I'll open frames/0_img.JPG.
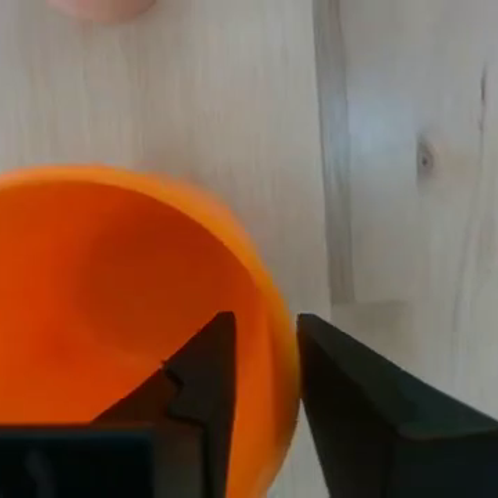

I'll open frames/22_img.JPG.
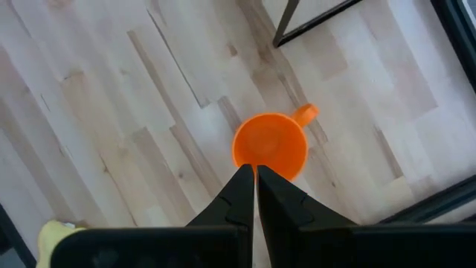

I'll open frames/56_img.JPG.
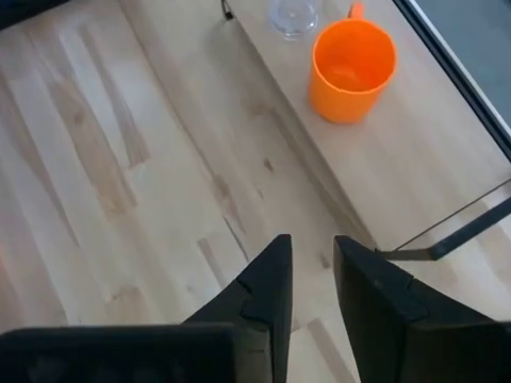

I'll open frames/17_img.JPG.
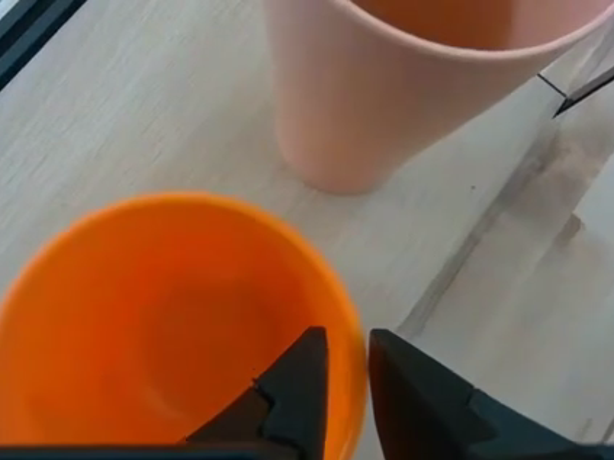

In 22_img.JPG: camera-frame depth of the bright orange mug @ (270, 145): 35.9 cm
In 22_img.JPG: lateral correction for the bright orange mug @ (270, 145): Right
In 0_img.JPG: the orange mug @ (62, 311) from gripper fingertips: 6.8 cm
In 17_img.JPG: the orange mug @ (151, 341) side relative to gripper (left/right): Left
